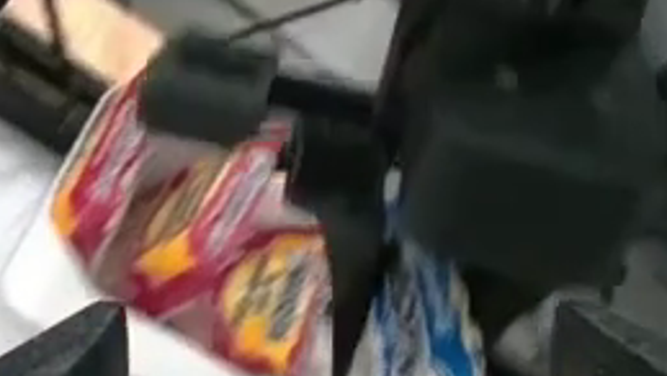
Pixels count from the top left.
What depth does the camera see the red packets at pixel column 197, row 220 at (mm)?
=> 440
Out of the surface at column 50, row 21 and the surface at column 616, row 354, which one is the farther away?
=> surface at column 50, row 21
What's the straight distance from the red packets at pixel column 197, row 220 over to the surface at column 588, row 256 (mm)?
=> 294
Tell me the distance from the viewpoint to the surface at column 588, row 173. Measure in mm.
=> 166
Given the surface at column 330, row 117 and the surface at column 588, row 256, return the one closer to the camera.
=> surface at column 588, row 256
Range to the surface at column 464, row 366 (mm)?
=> 208
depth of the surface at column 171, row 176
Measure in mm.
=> 451
